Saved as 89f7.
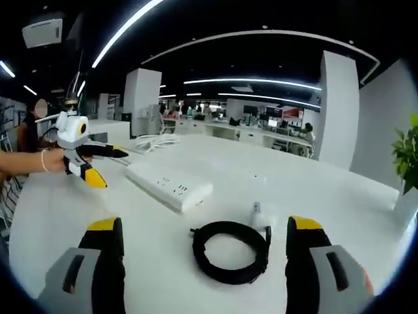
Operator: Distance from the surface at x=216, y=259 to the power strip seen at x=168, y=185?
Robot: roughly 16.4 centimetres
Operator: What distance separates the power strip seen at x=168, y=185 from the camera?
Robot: roughly 26.3 centimetres
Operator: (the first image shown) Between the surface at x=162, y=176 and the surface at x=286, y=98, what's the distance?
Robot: roughly 506.1 centimetres
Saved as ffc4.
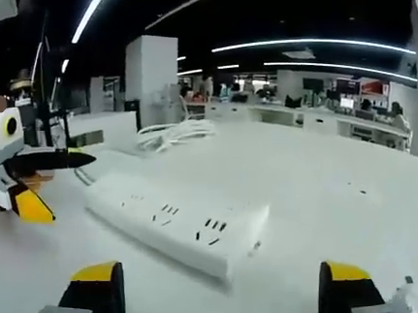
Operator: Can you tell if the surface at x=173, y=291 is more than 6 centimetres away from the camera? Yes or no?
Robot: yes
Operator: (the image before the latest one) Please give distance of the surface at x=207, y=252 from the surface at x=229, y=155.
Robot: roughly 52.8 centimetres
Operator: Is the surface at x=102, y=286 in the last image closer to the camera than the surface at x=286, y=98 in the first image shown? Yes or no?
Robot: yes
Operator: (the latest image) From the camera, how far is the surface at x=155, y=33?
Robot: roughly 407.7 centimetres
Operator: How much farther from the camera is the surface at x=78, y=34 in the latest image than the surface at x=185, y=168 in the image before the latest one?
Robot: 257.7 centimetres
